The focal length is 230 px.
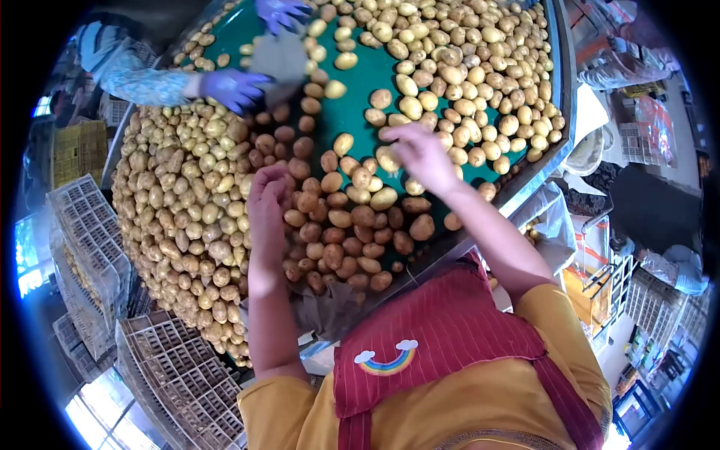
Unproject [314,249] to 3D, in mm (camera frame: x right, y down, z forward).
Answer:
(-111, 43, 470)

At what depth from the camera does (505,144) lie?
0.396 metres

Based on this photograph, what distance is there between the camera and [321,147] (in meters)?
0.451

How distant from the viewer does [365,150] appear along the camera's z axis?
1.467 feet

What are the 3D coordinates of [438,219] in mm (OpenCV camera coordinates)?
(144, -20, 453)

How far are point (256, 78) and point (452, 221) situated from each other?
1.683 ft

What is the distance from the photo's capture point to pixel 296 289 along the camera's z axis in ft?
1.451

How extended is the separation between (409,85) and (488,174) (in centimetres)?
24.9

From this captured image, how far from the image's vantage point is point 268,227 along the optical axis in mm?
294

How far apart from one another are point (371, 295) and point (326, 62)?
20.88 inches

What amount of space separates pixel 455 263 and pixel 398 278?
128 millimetres

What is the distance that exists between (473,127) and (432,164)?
186mm

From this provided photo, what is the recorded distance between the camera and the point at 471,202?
0.309 meters

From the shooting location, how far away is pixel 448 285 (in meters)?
0.342

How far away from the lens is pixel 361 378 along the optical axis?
0.191 metres

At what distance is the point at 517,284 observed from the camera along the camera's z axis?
287 millimetres

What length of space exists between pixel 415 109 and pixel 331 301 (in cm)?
41.7

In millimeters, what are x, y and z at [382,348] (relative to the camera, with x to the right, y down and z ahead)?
(16, 122, 214)
